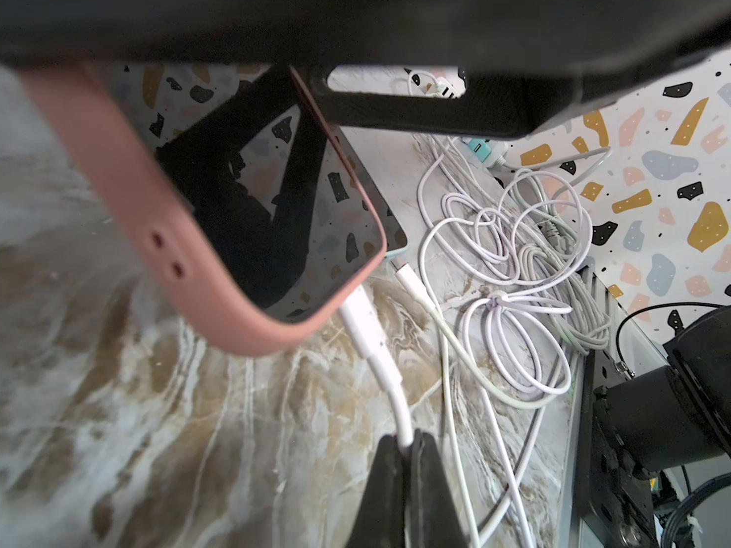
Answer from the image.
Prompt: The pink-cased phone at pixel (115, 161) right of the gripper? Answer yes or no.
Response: No

